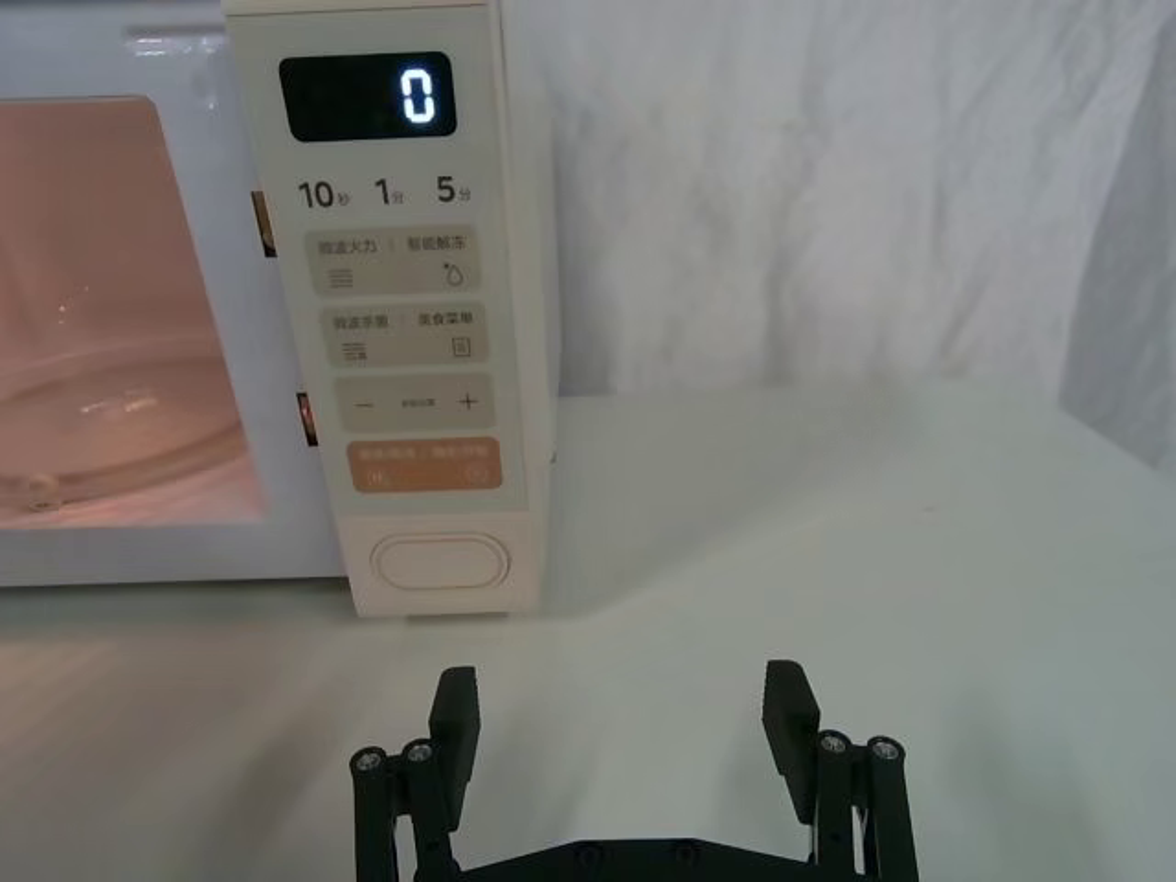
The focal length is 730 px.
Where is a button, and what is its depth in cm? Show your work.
Location: (447, 559)
Edges: (372, 561), (508, 561)
Apparent size = 508 − 372 = 136 px
Real size ≈ 5.7 cm
Distance from the camera = focal length × real size ÷ apparent size = 730 × 5.7 ÷ 136 = 30.6 cm
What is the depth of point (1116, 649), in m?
0.301
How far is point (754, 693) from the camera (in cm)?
28.7
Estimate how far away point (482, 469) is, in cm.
28.1
